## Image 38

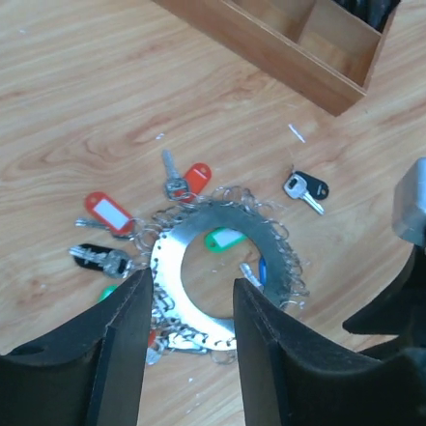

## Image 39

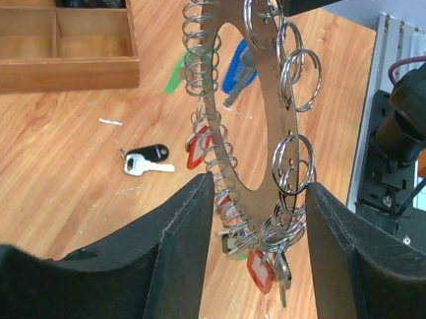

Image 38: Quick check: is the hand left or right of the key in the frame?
left
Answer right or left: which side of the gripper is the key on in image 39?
left
